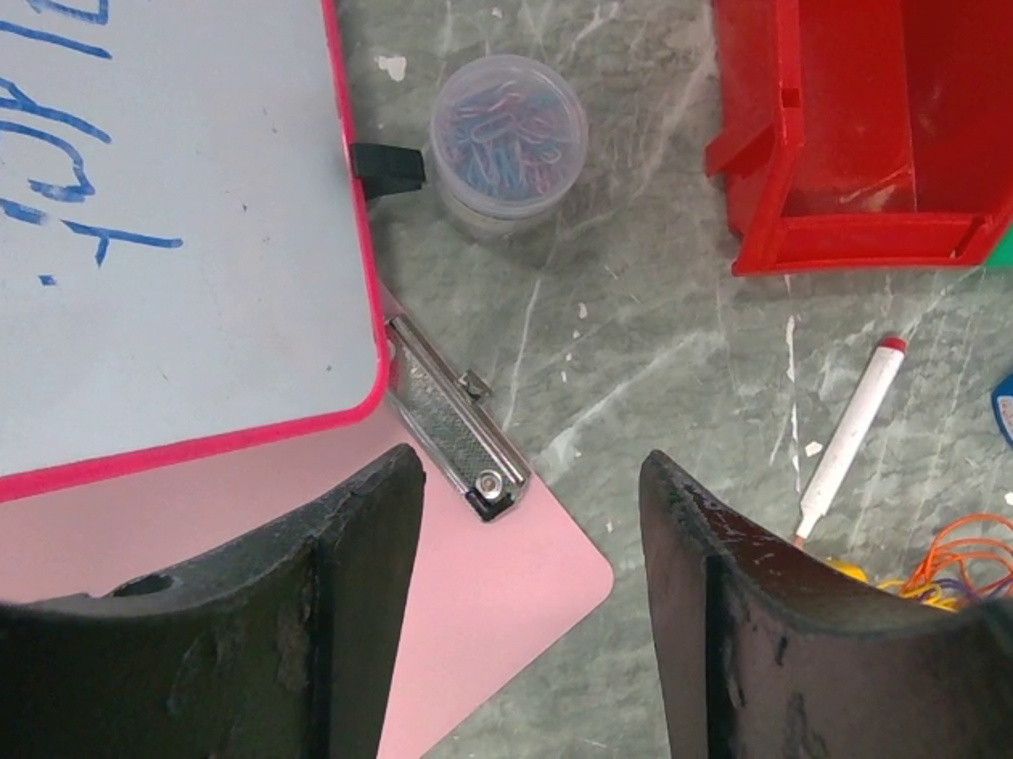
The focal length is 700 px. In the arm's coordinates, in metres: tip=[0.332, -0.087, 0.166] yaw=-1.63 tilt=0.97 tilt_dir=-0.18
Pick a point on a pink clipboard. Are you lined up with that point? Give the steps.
Pink clipboard: pixel (505, 590)
Where the gripper would land if lowered vertically: (483, 442)
Gap right in the image ~ 0.011 m
Gap up in the image ~ -0.065 m
Image right, in the arm's axes = (cos(yaw), sin(yaw)) = (cos(-1.63), sin(-1.63)) = (-0.059, -0.998)
Image up, in the arm's axes = (-sin(yaw), cos(yaw)) = (0.998, -0.059)
Move = gap right * image right + gap up * image up = 0.011 * (-0.059, -0.998) + (-0.065) * (0.998, -0.059) = (-0.066, -0.007) m
Goal = tip + move = (0.332, -0.087) + (-0.066, -0.007) = (0.266, -0.094) m
Length of the move = sqrt((-0.066)**2 + (-0.007)**2) = 0.066 m
Lined up (within 0.02 m)? 0.066 >= 0.02, so no
